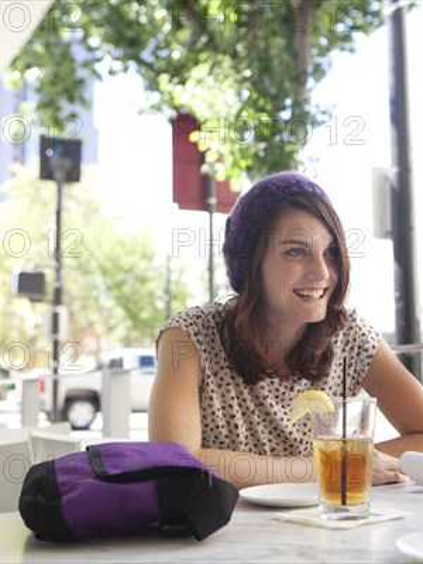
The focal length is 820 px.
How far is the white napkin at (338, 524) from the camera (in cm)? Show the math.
Opposite edges: (273, 518), (404, 518)
Actual size ≈ 19.2 cm
Size in pixels = 404 - 273 = 131 px
Distance = focal length × actual size / size in pixels = 820 × 19.2 / 131 = 120.2 cm
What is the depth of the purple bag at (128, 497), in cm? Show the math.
Opposite edges: (18, 499), (239, 496)
Actual size ≈ 29.2 cm
Size in pixels = √((239 - 18)² + (499 - 496)²) = 221 px
Distance = focal length × actual size / size in pixels = 820 × 29.2 / 221 = 108.3 cm
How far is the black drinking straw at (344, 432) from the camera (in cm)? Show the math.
Opposite edges: (344, 357), (343, 506)
Actual size ≈ 22.4 cm
Size in pixels = √((344 - 343)² + (506 - 357)²) = 149 px
Distance = focal length × actual size / size in pixels = 820 × 22.4 / 149 = 123.3 cm
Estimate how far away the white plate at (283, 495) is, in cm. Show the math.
Opposite edges: (239, 495), (318, 495)
Actual size ≈ 13.4 cm
Size in pixels = 318 - 239 = 79 px
Distance = focal length × actual size / size in pixels = 820 × 13.4 / 79 = 139.1 cm
